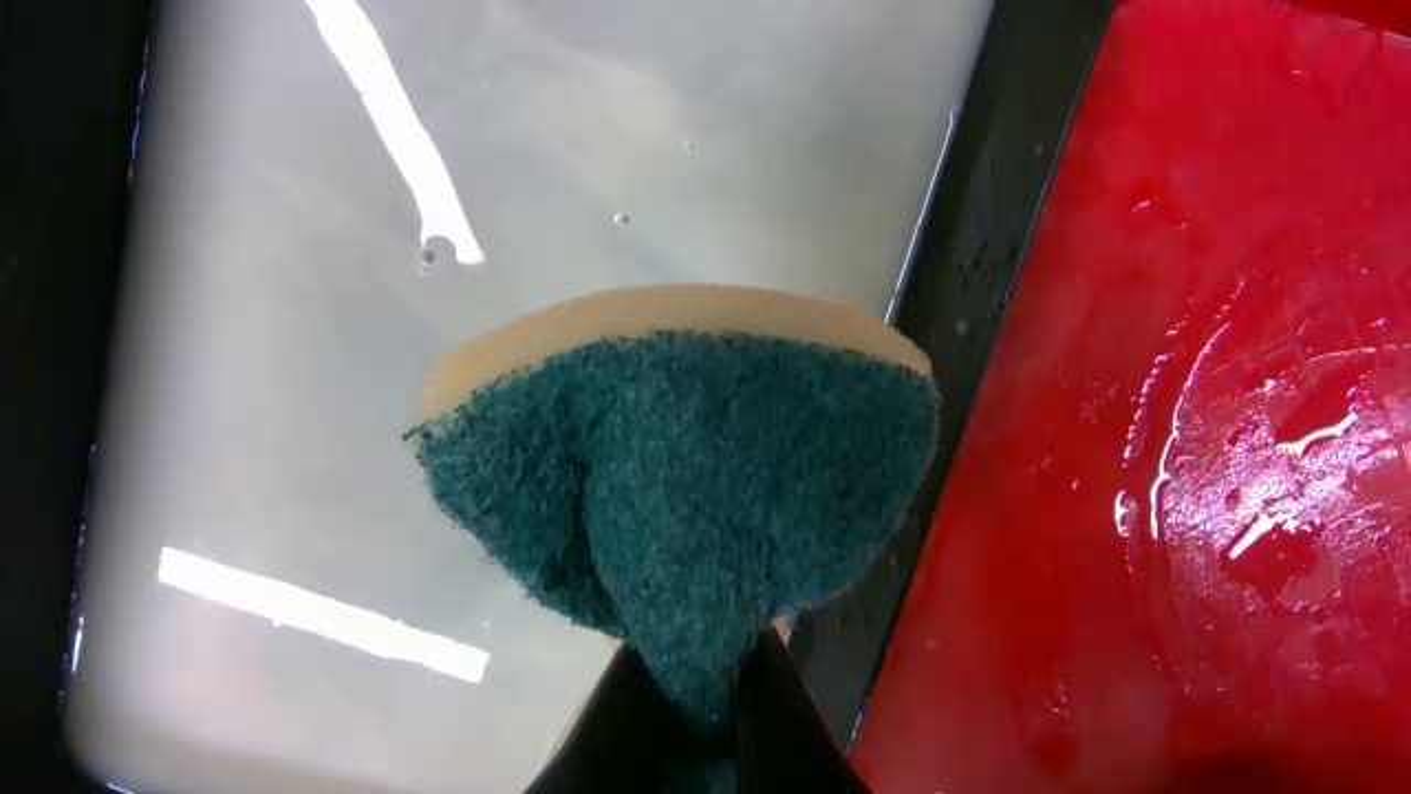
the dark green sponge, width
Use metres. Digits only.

0.040

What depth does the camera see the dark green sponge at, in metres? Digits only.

0.074

